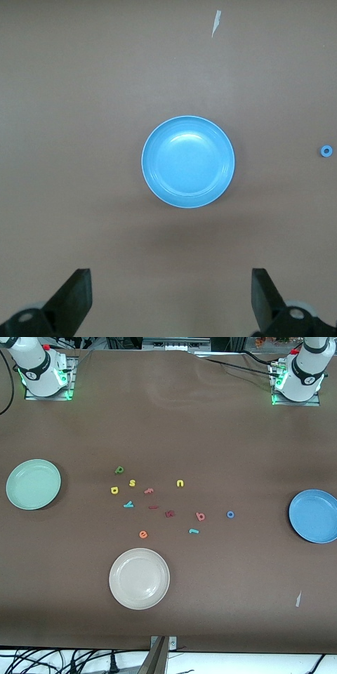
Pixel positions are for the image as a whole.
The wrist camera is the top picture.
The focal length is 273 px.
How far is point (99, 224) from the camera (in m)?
0.62
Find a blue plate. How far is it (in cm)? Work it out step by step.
Pixel: (189, 161)
Edge pixels: (141, 162), (234, 162)
Size in the image = 234 − 141 = 93 px
Actual size ≈ 19.8 cm
Depth = focal length × actual size / size in the image = 273 × 19.8 / 93 = 58.1 cm
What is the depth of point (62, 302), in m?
0.12
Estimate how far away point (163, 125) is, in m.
0.57
